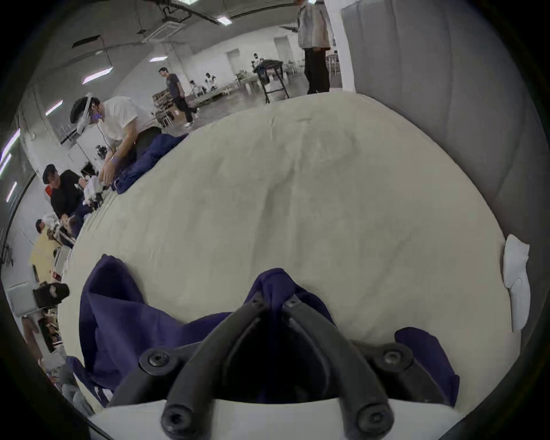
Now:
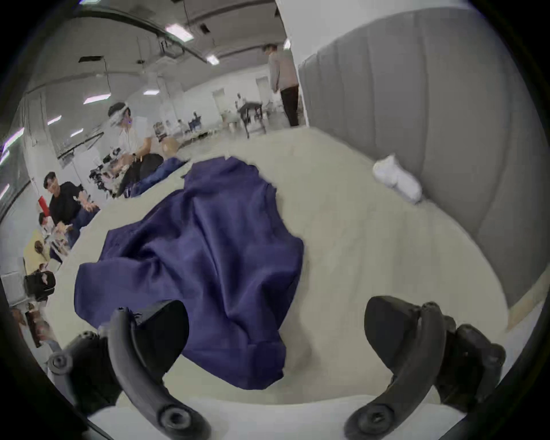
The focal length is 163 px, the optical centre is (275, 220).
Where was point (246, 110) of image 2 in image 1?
[264, 70]
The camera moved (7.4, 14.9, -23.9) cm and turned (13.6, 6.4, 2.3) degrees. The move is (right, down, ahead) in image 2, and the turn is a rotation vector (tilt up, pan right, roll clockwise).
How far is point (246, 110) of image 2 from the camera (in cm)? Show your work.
In image 1: (264, 70)
Lens distortion: too large to triangulate
Depth by eye ≈ 247.5 cm
